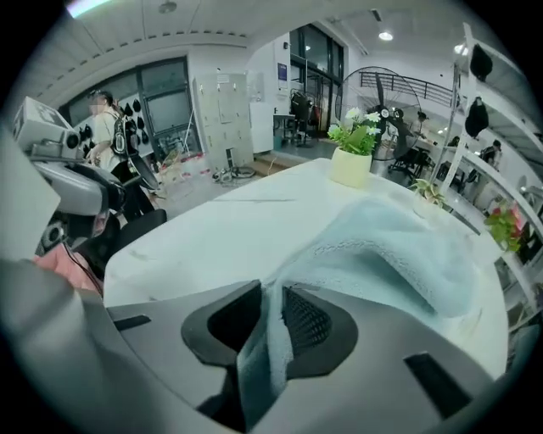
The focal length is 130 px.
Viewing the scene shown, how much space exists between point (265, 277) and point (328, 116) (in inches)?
237.60

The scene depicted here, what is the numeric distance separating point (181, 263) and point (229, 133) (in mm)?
2553

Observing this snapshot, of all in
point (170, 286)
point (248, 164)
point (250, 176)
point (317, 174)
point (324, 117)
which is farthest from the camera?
point (324, 117)

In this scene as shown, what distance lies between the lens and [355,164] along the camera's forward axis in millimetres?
246

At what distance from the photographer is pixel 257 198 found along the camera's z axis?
24.5 cm

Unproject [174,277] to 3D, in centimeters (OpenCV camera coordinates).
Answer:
(-11.8, 7.0, 12.5)

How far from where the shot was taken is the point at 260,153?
8.590ft

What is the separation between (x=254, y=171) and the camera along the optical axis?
7.247 feet

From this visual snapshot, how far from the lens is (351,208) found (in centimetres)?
21.2

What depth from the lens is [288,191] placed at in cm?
26.0

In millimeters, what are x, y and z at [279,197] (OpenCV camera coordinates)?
(14, -43, 247)

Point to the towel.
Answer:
(400, 255)

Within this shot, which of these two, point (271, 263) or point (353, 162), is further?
point (353, 162)

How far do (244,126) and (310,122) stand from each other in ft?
8.35

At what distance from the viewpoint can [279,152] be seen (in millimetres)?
2532

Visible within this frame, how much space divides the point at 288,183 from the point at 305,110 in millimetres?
3716

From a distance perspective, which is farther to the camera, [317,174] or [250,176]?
[250,176]

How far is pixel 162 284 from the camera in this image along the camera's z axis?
0.12 meters
